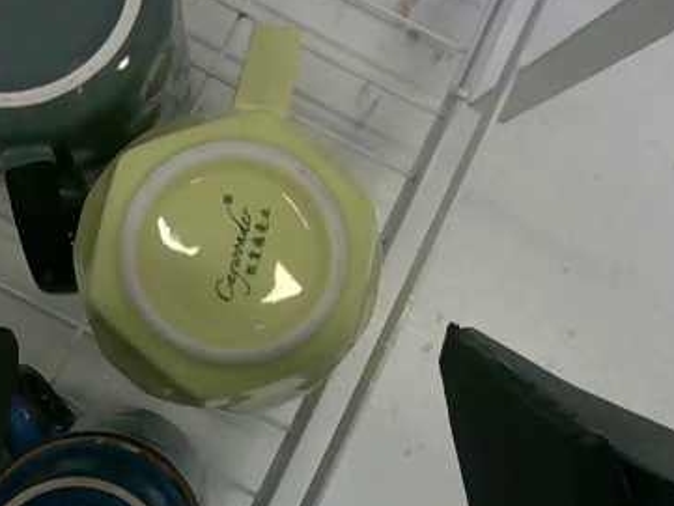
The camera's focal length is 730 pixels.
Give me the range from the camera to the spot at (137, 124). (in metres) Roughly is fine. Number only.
0.20

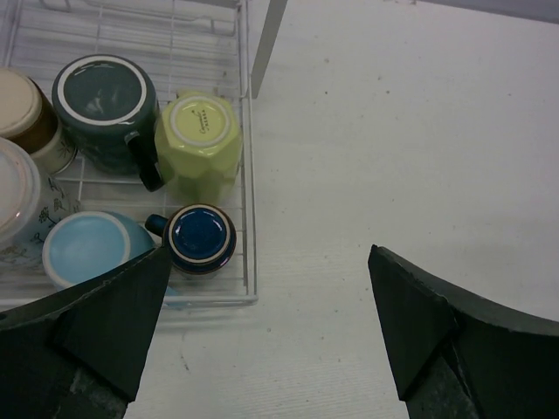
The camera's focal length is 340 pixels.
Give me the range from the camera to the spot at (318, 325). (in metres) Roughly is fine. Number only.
0.41

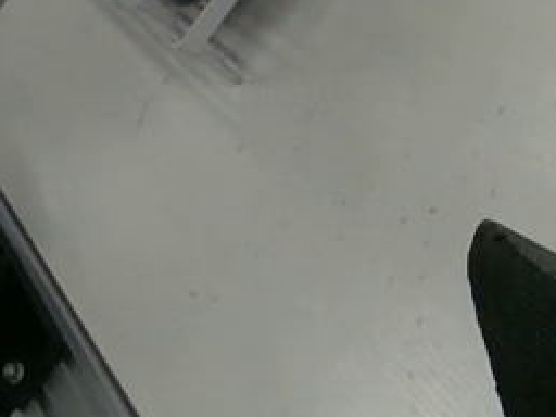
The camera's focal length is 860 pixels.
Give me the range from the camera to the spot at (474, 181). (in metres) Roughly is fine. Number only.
0.40

